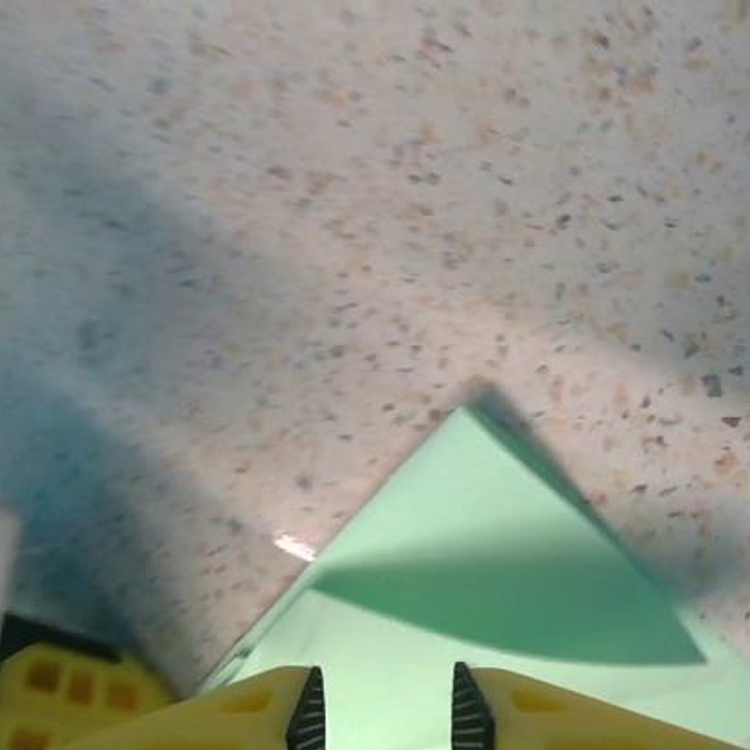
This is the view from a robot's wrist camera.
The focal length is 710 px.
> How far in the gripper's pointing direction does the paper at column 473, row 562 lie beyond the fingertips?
6.7 centimeters
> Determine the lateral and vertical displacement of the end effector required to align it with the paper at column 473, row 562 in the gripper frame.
right: 2.1 centimeters and down: 2.7 centimeters
